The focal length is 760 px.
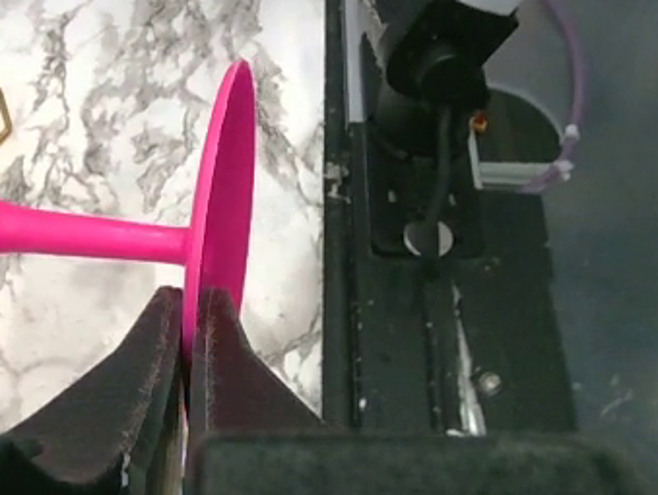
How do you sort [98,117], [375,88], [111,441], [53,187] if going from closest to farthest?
[111,441], [53,187], [98,117], [375,88]

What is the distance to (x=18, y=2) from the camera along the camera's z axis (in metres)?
0.573

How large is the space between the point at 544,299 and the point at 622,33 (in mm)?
261

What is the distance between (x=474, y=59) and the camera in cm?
43.0

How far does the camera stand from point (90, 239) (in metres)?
0.148

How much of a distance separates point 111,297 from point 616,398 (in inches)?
11.75

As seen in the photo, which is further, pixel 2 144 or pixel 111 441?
pixel 2 144

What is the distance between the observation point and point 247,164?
17.1 cm

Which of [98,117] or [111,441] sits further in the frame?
[98,117]

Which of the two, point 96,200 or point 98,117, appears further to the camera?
point 98,117

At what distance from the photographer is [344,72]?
0.573 m

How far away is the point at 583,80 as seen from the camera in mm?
590

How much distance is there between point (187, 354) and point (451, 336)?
36.6cm

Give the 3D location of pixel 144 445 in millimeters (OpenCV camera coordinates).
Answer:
(-19, 20, 76)

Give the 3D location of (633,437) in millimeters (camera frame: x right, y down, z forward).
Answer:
(167, 105, 449)

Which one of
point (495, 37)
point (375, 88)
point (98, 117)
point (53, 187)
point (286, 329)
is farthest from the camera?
point (375, 88)

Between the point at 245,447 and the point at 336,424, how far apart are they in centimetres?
40.8

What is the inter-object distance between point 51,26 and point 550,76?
0.384 m

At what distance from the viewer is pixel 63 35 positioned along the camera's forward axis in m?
0.560

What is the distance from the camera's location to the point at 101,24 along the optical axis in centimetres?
57.0

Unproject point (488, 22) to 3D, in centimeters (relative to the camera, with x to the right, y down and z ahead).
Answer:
(8.4, -12.1, 41.5)

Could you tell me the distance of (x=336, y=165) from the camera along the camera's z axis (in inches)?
20.70

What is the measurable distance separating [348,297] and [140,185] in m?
0.156
